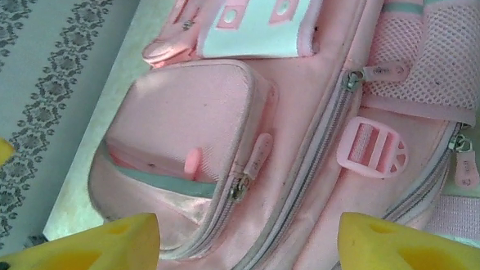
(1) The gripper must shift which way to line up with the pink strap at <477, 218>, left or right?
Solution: right
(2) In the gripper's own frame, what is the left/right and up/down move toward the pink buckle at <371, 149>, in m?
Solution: right 0.076m, then down 0.036m
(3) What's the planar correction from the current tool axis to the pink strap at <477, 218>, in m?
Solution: right 0.144m, then down 0.078m
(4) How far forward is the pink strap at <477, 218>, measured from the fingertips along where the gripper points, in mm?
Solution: 80mm
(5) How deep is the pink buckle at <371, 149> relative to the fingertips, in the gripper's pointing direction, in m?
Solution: 0.097m
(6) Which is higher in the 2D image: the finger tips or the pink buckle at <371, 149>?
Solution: the pink buckle at <371, 149>
